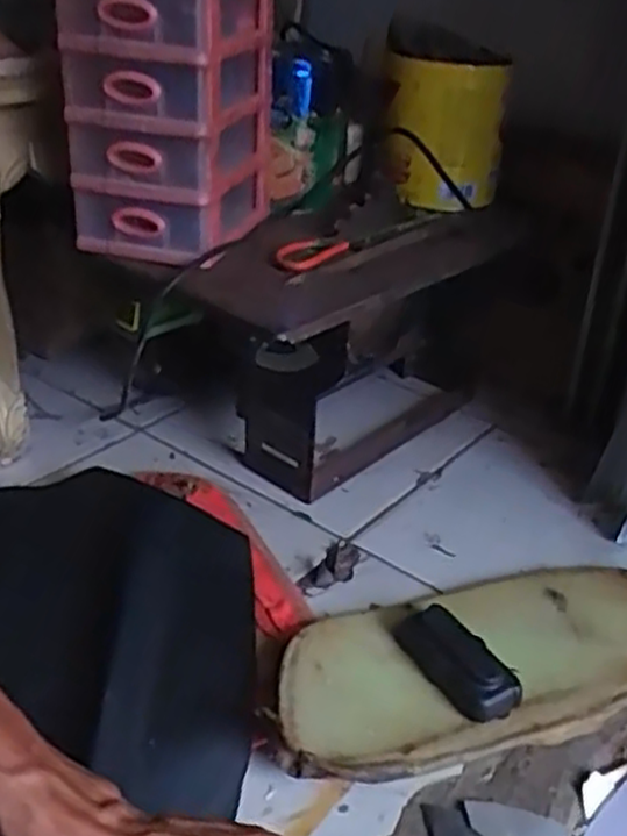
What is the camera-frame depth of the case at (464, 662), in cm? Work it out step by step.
Opposite edges: (409, 615), (507, 715)
True span parallel to the image plane ~ 11.2 cm
Apparent span = sqrt((507 - 409)**2 + (715 - 615)**2) = 140 px
Focal length ~ 850 px
Depth = focal length * true span / apparent span = 850 * 11.2 / 140 = 68.0 cm
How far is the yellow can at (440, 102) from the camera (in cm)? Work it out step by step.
Opposite edges: (441, 26), (441, 212)
True span parallel to the image plane ~ 20.0 cm
Apparent span = 212 - 26 = 186 px
Depth = focal length * true span / apparent span = 850 * 20.0 / 186 = 91.4 cm
